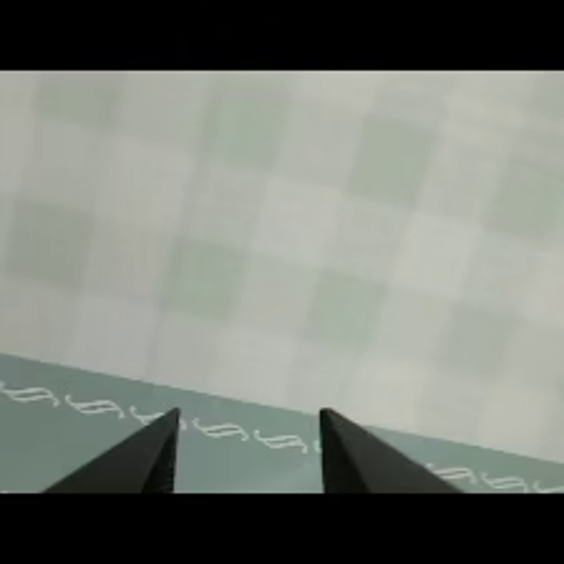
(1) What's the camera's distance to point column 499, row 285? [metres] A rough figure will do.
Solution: 0.33
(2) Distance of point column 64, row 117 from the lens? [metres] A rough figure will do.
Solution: 0.29
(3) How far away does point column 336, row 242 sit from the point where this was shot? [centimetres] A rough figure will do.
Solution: 32
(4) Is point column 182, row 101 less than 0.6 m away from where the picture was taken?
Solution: Yep
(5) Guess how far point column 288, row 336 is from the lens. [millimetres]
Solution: 329
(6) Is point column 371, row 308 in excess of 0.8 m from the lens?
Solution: Nope
